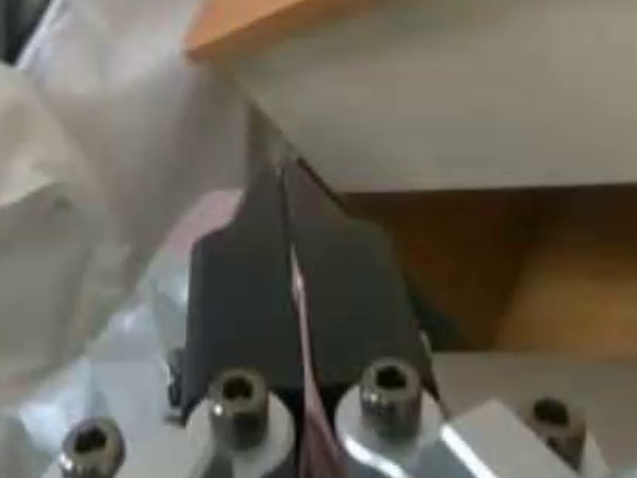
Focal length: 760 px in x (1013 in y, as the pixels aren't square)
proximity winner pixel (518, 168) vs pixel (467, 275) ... pixel (518, 168)
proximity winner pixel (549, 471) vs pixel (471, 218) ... pixel (549, 471)
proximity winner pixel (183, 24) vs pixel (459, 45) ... pixel (459, 45)
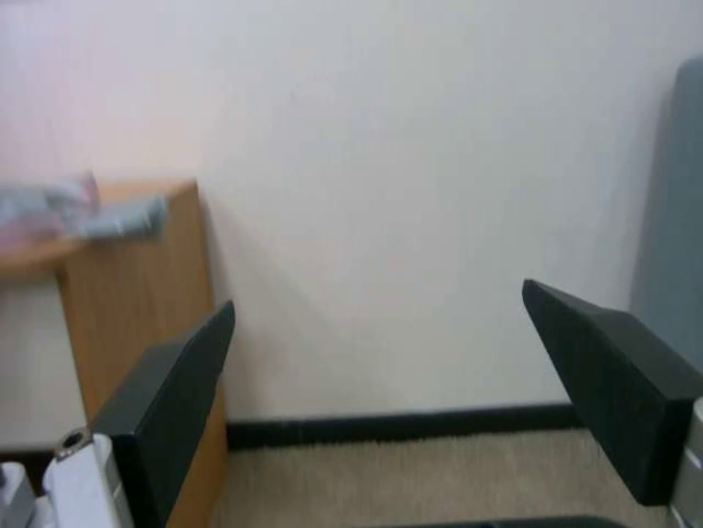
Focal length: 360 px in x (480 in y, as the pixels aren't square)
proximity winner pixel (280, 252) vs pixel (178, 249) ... pixel (178, 249)
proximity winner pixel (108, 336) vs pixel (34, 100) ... pixel (108, 336)
